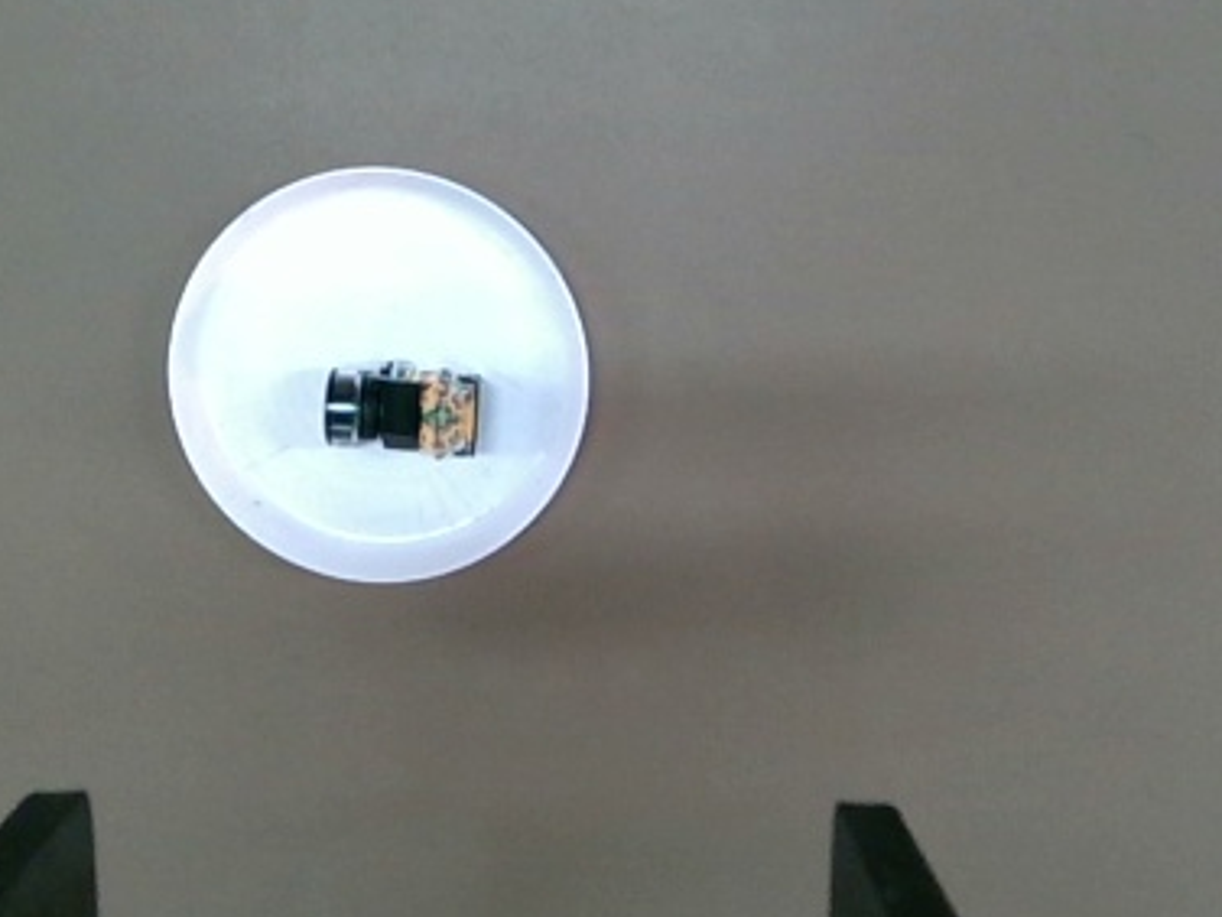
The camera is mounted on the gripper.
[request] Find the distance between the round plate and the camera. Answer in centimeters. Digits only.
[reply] 56.1
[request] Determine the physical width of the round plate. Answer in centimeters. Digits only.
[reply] 18.4
